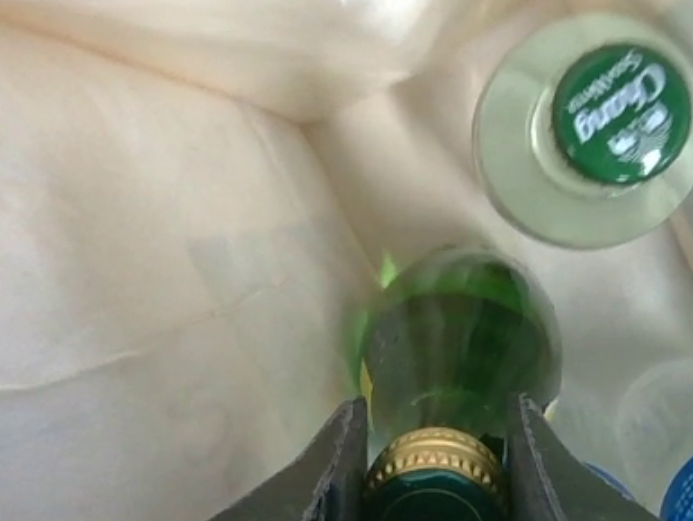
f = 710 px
the green cap located at x=621, y=105 how wide
Use cm. Digits only.
2.7
How long would a straight line from the Chang bottle located at x=593, y=132 to the green cap located at x=621, y=105 be (cm)? Digits only.
0.7
Is it the green bottle located at x=461, y=334 or the Chang bottle located at x=593, y=132 that's farther from the camera?
green bottle
